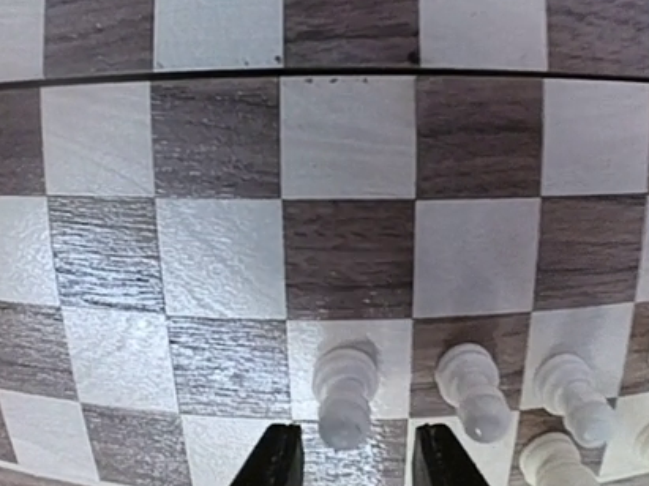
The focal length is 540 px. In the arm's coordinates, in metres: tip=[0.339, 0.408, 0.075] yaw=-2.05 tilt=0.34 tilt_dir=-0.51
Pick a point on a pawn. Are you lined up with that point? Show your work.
Pawn: pixel (465, 370)
Where the gripper would land: (356, 405)
Error right in the picture ≈ 0.025 m
Error up in the picture ≈ 0.003 m
Picture right, in the arm's axes = (cos(yaw), sin(yaw)) = (cos(-2.05), sin(-2.05)) = (-0.461, -0.887)
Picture up, in the arm's axes = (-sin(yaw), cos(yaw)) = (0.887, -0.461)
Move = error right × picture right + error up × picture up = 0.025 × (-0.461, -0.887) + 0.003 × (0.887, -0.461) = (-0.009, -0.024) m
Target = tip + move = (0.339, 0.408) + (-0.009, -0.024) = (0.330, 0.384) m
Distance to move = √((-0.009)² + (-0.024)²) = 0.026 m
Lined up (within 0.02 m)? 0.026 ≥ 0.02, so no
